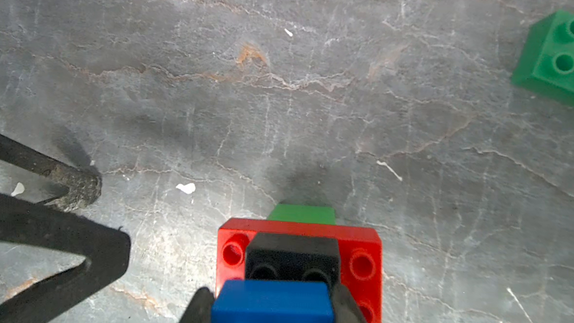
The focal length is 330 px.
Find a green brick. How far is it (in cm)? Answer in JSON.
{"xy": [295, 210], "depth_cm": 16.9}
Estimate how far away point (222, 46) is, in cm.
19.7
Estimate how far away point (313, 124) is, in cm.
18.5
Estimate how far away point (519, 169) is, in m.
0.166
